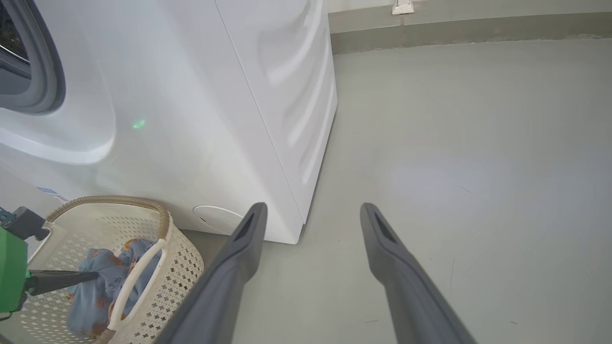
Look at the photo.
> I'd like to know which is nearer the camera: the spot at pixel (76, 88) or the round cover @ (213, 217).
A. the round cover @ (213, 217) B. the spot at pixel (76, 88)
B
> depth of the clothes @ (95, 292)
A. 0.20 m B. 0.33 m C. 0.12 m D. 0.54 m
B
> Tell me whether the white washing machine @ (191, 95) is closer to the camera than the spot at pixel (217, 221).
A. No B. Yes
B
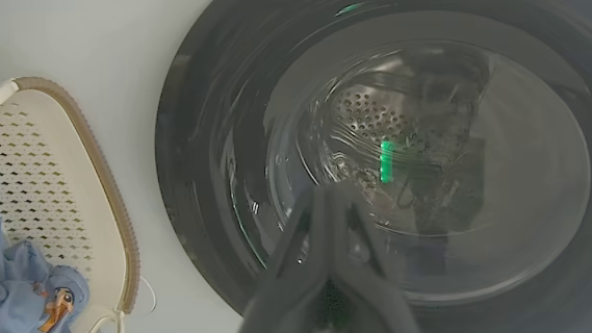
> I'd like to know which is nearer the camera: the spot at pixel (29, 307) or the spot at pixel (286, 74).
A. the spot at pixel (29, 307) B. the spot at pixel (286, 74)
B
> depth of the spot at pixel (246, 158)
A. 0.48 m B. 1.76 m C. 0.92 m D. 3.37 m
A
